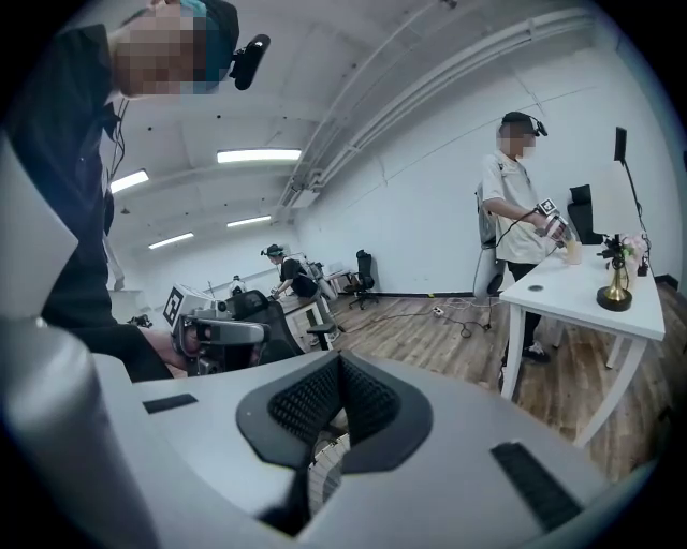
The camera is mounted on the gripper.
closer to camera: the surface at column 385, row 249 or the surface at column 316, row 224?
the surface at column 385, row 249
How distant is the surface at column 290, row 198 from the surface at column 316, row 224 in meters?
approximately 1.06 meters
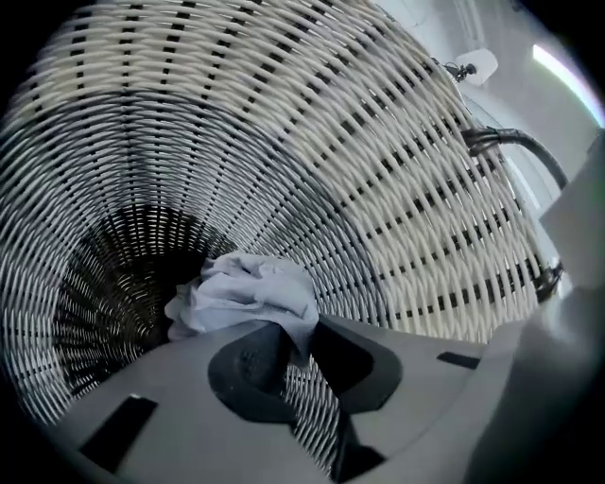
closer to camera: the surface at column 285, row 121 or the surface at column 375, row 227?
the surface at column 285, row 121
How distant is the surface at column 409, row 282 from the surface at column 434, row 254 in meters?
approximately 0.03 meters
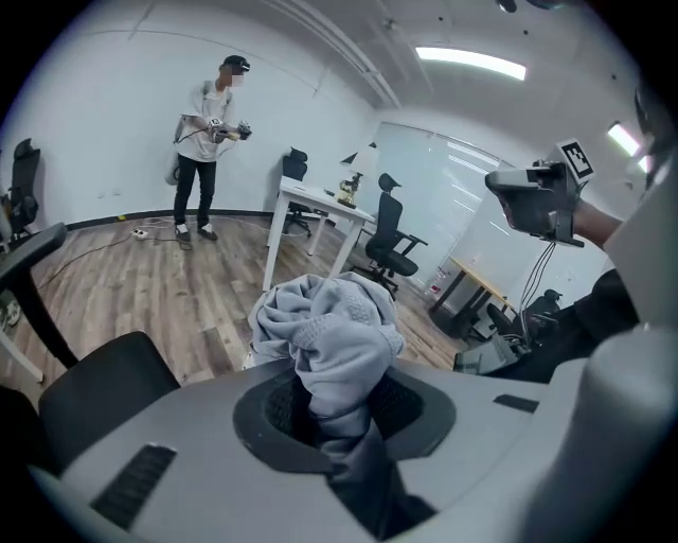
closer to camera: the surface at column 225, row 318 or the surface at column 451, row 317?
the surface at column 225, row 318
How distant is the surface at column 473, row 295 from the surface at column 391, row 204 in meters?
approximately 1.78 meters
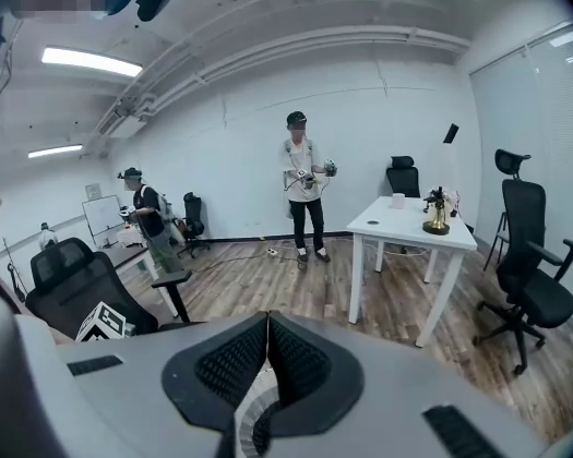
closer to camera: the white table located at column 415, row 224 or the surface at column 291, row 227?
the white table located at column 415, row 224
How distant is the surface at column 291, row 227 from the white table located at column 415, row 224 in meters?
approximately 2.10 meters
